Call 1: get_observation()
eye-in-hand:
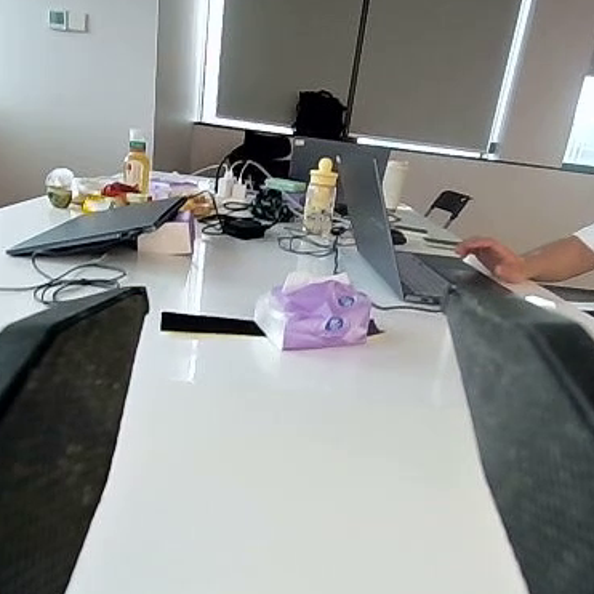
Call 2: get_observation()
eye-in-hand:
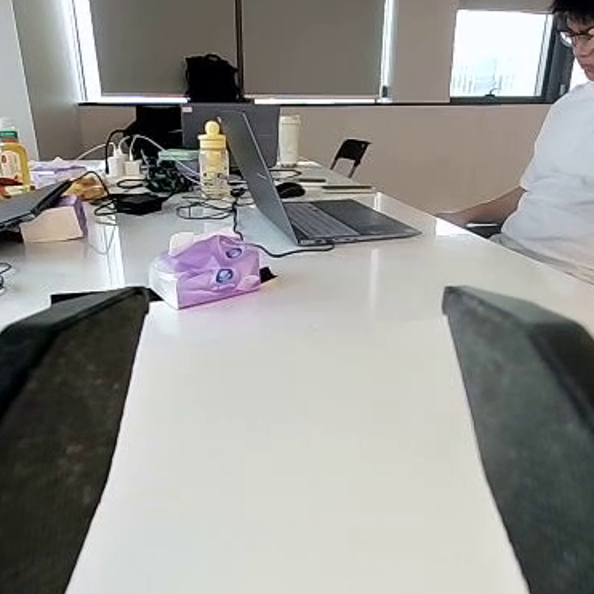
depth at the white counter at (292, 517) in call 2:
12 inches.
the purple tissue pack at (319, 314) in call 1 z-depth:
23 inches.
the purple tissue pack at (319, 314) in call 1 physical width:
3 inches.
